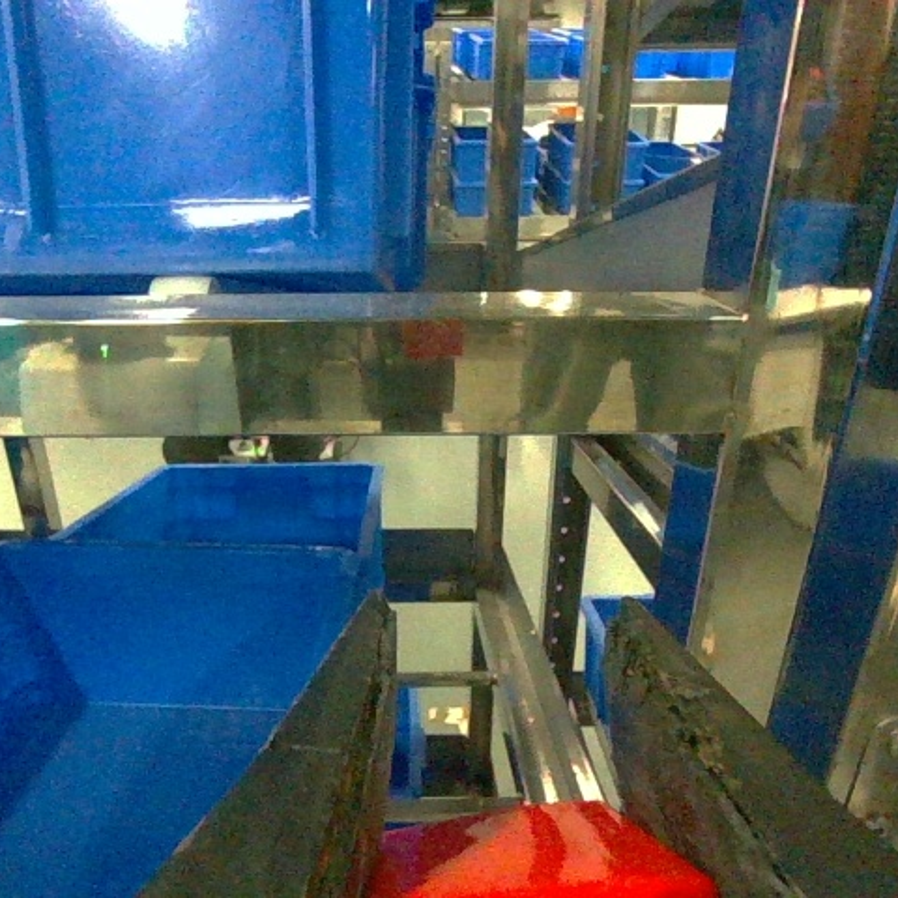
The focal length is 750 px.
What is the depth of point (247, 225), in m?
0.272
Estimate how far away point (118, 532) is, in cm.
86.4
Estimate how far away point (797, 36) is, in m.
0.196
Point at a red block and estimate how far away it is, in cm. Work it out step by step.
Location: (539, 857)
Edge pixels: (380, 849), (670, 849)
Size in the image = 670 - 380 = 290 px
Actual size ≈ 2.9 cm
Depth = focal length · actual size / size in the image = 750 · 2.9 / 290 = 7.5 cm
